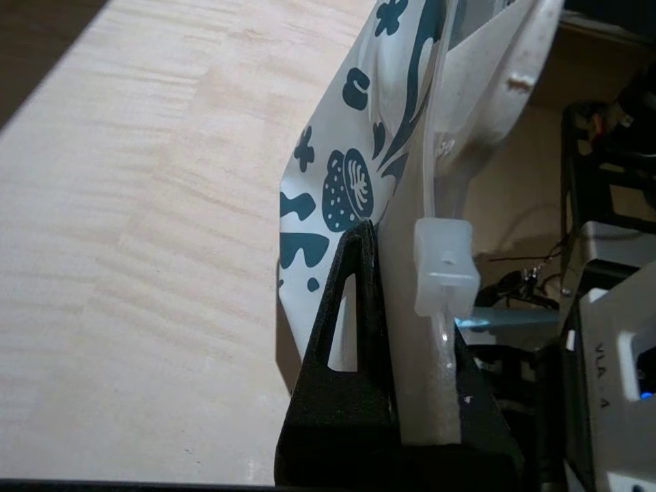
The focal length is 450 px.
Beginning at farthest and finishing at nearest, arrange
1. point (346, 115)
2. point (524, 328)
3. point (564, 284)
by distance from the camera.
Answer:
point (524, 328) > point (564, 284) > point (346, 115)

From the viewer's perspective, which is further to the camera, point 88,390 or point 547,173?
point 547,173

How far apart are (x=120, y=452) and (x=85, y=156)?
0.15 meters

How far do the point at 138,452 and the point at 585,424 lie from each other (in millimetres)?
401

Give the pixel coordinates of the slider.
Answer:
(443, 277)

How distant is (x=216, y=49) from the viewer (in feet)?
0.95

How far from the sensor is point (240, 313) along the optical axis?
19.8 cm

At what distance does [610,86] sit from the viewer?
1.32 m

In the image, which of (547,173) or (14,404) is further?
(547,173)

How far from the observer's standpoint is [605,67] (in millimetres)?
1270

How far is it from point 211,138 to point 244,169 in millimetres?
29

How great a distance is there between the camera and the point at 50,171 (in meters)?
0.22

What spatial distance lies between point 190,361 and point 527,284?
1.704 ft

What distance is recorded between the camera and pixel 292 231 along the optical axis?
0.18m

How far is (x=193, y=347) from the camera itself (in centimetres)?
18.7

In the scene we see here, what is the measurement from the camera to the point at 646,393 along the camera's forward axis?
1.366ft

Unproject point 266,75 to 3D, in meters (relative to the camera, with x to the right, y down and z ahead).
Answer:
(-0.038, -0.107, 0.282)

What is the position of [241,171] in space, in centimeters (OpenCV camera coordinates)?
(-4.6, -3.9, 23.9)
